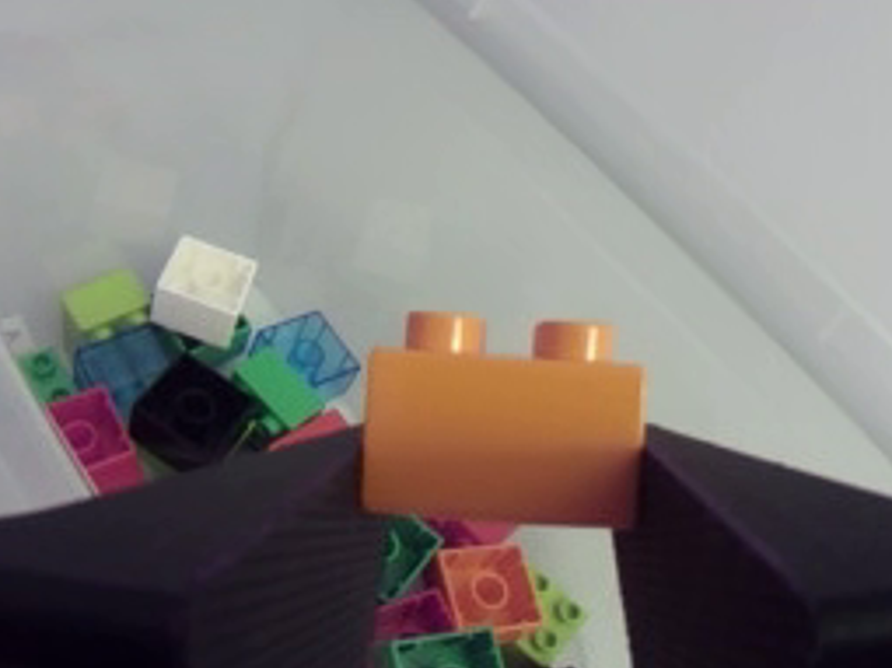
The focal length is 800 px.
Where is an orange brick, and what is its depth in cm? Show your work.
Position in the image: (505, 428)
Edge pixels: (366, 412), (645, 429)
Apparent size = √((645 − 366)² + (429 − 412)²) = 280 px
Physical size ≈ 3.0 cm
Distance from the camera = focal length × physical size ÷ apparent size = 800 × 3.0 ÷ 280 = 8.6 cm
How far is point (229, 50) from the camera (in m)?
0.25
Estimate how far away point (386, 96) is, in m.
0.27
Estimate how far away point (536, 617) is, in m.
0.24
